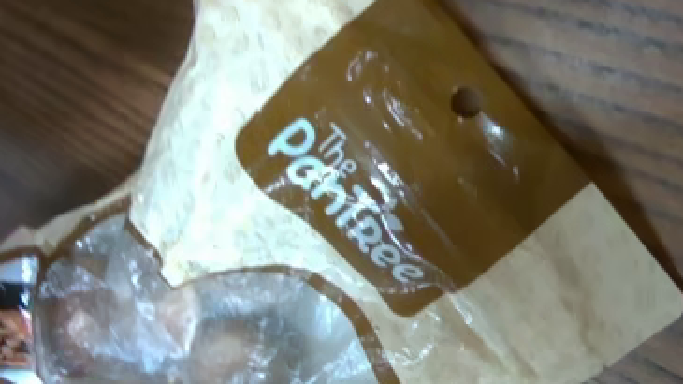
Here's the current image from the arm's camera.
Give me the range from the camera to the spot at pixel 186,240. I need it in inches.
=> approx. 7.4 inches
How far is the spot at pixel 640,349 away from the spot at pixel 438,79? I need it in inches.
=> approx. 3.6 inches
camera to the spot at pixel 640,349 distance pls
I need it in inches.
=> approx. 6.2 inches
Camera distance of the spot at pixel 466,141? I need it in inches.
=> approx. 6.0 inches
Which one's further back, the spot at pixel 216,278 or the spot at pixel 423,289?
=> the spot at pixel 216,278
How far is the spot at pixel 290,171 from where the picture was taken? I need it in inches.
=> approx. 6.4 inches
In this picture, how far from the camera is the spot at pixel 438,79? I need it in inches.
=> approx. 6.1 inches
